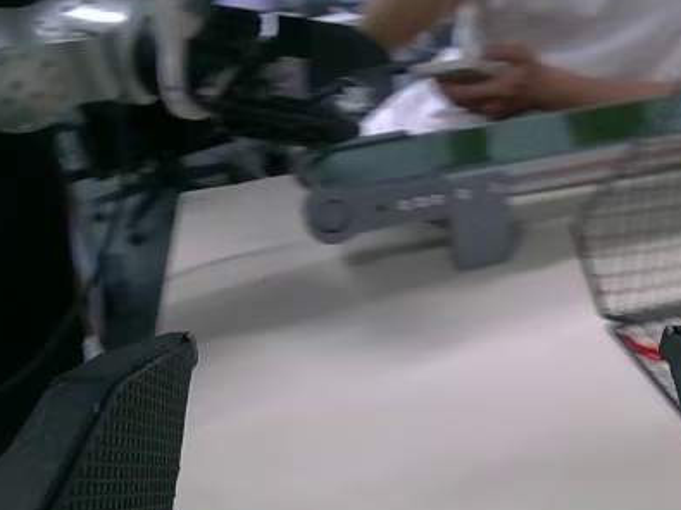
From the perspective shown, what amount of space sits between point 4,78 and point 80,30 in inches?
1.94

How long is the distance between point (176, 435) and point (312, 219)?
0.357 meters

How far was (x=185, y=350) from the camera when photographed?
94 millimetres

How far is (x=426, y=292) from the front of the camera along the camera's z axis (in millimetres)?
463

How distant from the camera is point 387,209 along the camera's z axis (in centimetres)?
45.0

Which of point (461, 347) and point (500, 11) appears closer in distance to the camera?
point (461, 347)

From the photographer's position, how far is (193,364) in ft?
0.319

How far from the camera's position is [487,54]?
2.893 feet

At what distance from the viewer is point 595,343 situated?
15.03 inches

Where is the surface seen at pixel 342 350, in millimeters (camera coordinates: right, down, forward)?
(2, 59, 414)

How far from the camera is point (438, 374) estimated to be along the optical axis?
14.90 inches

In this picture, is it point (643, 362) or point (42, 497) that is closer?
point (42, 497)

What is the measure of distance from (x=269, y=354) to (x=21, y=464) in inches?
14.09

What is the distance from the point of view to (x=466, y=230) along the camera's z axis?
1.532 ft

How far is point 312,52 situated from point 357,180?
9.2 centimetres

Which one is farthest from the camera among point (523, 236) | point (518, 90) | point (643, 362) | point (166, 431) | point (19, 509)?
point (518, 90)

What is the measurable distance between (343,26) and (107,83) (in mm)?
138

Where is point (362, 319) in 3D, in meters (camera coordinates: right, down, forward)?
(0.016, 0.043, 0.442)

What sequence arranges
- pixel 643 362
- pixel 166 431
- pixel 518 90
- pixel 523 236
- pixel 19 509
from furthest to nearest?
1. pixel 518 90
2. pixel 523 236
3. pixel 643 362
4. pixel 166 431
5. pixel 19 509

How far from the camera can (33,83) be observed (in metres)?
0.389

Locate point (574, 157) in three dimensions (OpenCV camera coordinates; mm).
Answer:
(161, -66, 463)

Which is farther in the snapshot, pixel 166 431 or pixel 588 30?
pixel 588 30

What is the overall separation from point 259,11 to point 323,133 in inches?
2.92
